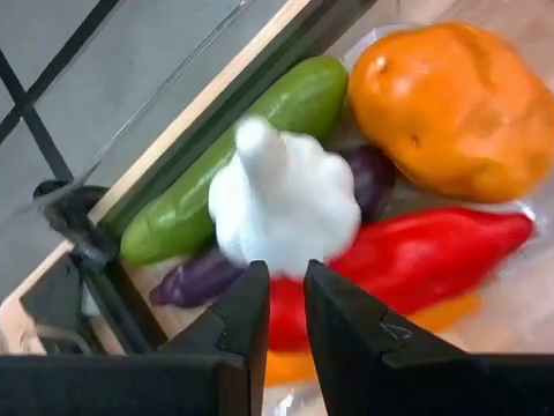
Q: To grab the cucumber at pixel (169, 231), should the gripper head left or right in the camera's view?
A: left
Q: Which arrow key, left or right, moves a cursor on this image from the cucumber at pixel (169, 231) toward the red pepper at pixel (419, 258)?
A: right
